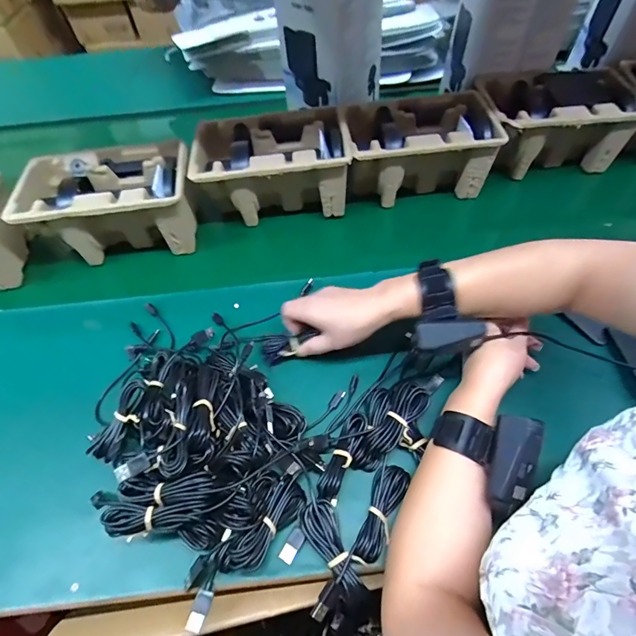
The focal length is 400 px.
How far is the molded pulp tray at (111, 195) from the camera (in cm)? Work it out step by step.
Opposite edges: (2, 219), (187, 197)
Real size ≈ 27.5 cm
Size in the image = √((187 - 2)² + (219 - 197)²) = 186 px
Distance from the camera = focal length · real size / size in the image = 400 · 27.5 / 186 = 59.1 cm
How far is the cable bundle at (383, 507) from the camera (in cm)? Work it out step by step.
Opposite edges: (397, 465), (362, 563)
Real size ≈ 9.8 cm
Size in the image = √((397 - 362)² + (563 - 465)²) = 104 px
Distance from the camera = focal length · real size / size in the image = 400 · 9.8 / 104 = 37.7 cm
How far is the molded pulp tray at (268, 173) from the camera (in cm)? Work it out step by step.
Opposite edges: (188, 164), (349, 164)
Real size ≈ 24.8 cm
Size in the image = 349 - 188 = 161 px
Distance from the camera = focal length · real size / size in the image = 400 · 24.8 / 161 = 61.6 cm
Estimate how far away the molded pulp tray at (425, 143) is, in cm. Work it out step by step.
Opposite edges: (351, 154), (508, 137)
Real size ≈ 25.0 cm
Size in the image = √((508 - 351)² + (154 - 137)²) = 158 px
Distance from the camera = focal length · real size / size in the image = 400 · 25.0 / 158 = 63.3 cm
